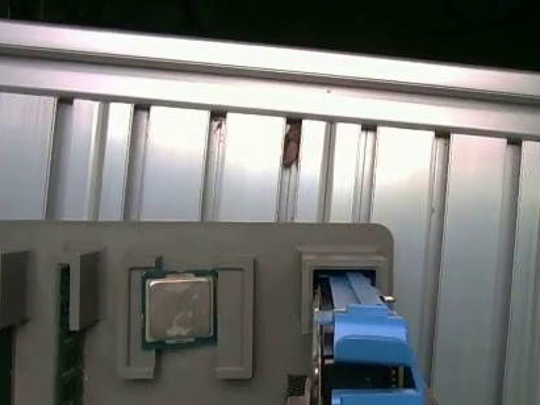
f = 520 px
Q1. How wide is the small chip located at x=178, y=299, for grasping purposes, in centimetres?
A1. 3.3 centimetres.

